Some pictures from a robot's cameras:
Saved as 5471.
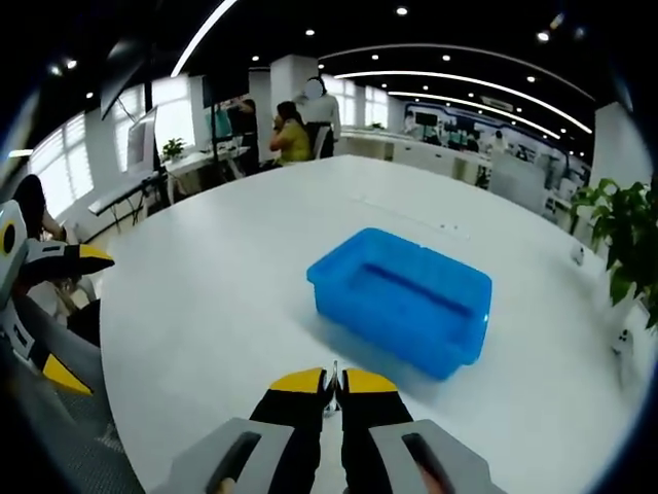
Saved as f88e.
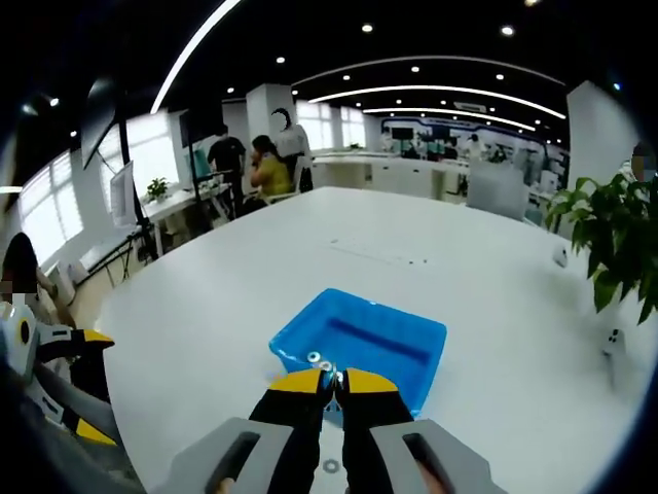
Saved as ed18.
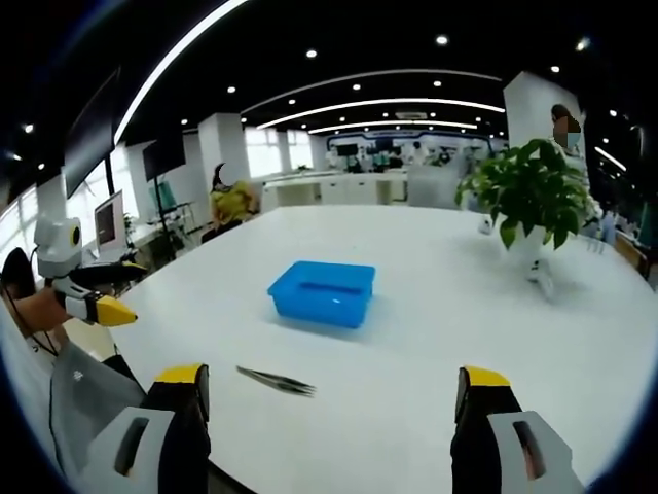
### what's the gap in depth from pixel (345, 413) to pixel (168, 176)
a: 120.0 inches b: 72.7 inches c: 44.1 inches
a

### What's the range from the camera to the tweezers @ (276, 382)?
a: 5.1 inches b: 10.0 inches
b

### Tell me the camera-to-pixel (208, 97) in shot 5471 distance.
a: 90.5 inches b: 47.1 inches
b

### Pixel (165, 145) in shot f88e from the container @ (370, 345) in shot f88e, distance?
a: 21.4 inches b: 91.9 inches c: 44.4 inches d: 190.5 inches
d

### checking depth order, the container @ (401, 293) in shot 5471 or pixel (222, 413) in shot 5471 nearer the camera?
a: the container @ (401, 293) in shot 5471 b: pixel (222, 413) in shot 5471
b

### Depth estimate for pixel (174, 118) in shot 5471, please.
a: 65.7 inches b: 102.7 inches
b

